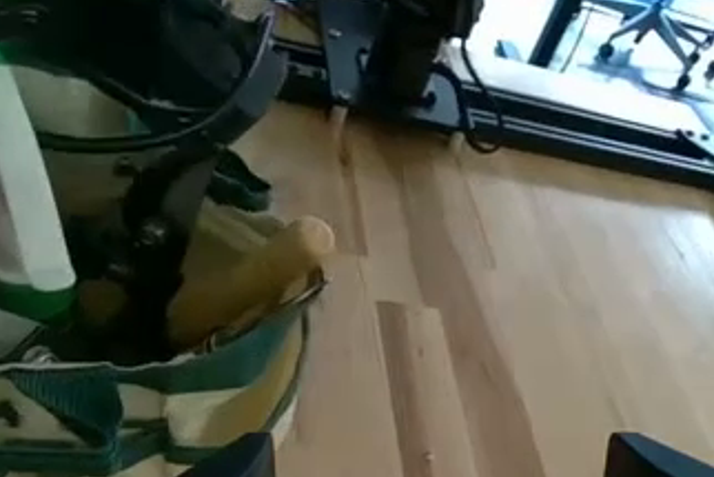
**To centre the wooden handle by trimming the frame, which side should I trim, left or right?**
Right.

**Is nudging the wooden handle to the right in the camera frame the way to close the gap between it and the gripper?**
Yes.

